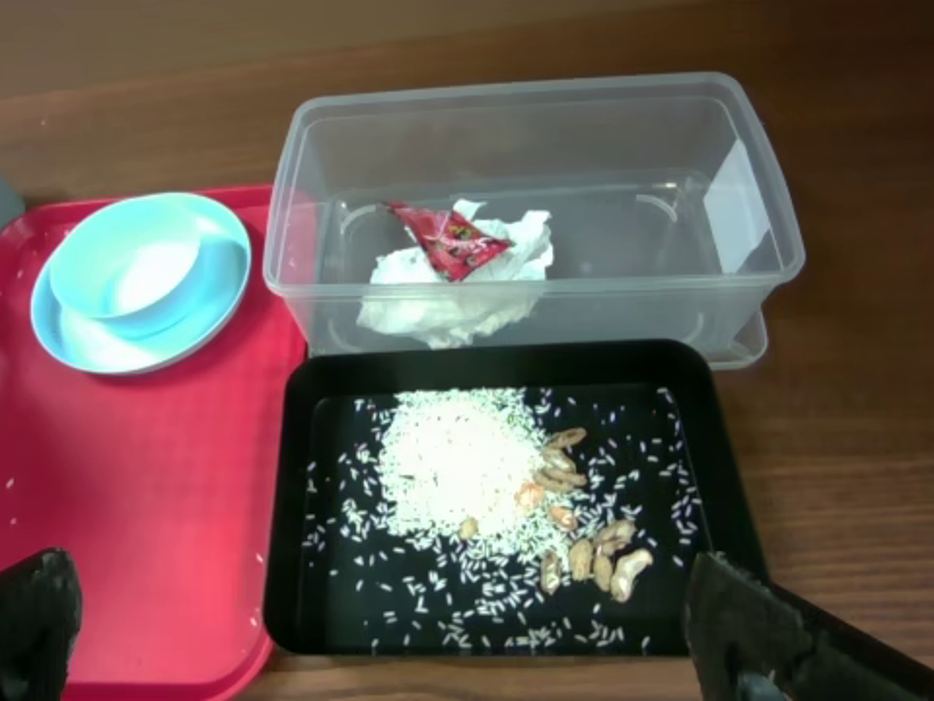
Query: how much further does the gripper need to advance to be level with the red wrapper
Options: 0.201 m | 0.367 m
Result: 0.367 m
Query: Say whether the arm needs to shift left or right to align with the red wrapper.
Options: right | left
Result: right
